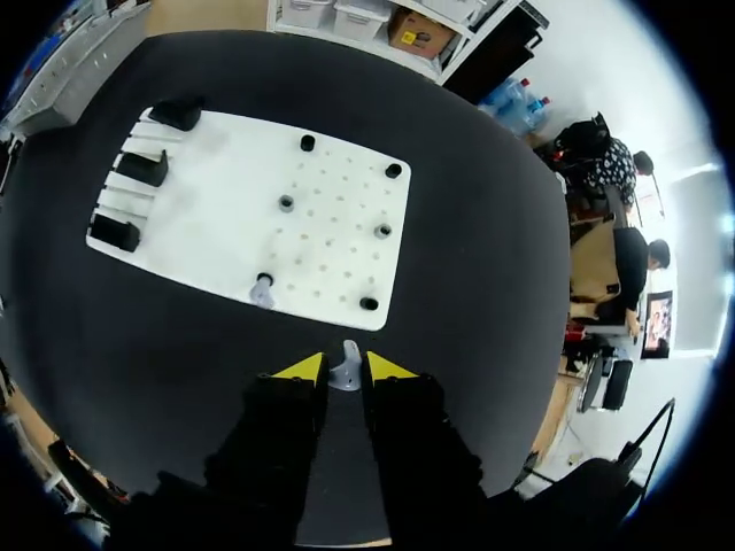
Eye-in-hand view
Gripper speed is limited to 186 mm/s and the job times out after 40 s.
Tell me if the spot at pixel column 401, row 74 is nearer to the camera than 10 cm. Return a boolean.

False

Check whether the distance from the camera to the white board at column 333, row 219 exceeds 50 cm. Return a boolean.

False

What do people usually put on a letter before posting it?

A postage stamp

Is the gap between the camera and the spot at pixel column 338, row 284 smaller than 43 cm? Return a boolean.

True

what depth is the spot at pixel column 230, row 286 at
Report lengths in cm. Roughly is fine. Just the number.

17

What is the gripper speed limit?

186 mm/s

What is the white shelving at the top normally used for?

It is used for storing bins, boxes and other items.

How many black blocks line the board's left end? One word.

Three

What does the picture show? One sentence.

A gripper with yellow-tipped fingers holds a small pale object over a dark table with a white board on it, with shelves and people in the background.

